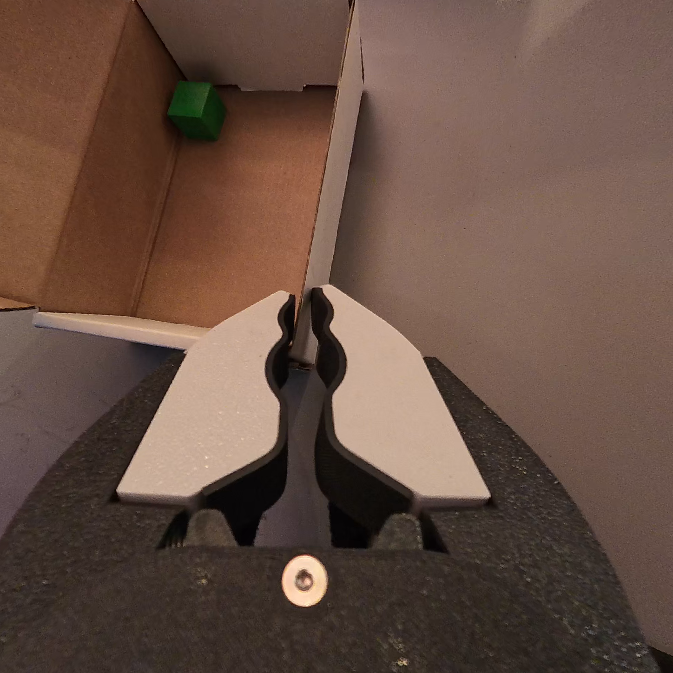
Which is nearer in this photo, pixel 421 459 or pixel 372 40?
pixel 421 459

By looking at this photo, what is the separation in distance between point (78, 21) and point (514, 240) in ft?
0.673

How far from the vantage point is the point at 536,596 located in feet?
0.183

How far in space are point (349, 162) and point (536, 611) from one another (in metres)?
0.186

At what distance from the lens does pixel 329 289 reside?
12.1cm

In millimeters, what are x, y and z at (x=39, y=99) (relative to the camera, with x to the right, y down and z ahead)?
(-117, -93, 134)

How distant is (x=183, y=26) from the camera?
16.5 centimetres

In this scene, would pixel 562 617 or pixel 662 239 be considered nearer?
pixel 562 617

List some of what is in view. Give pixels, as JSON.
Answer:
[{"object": "open mailer box", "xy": [339, 161]}]

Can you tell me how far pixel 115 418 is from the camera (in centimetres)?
7.4

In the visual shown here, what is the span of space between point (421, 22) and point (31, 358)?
282 millimetres

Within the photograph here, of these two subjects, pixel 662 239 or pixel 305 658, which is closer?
pixel 305 658

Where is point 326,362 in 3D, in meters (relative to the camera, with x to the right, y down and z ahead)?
(-0.004, 0.007, 0.103)

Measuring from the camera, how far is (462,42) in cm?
19.0

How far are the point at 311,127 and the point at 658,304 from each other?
0.174 m

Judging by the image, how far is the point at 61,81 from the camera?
0.138 m

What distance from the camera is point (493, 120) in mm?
181

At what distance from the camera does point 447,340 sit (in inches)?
6.62
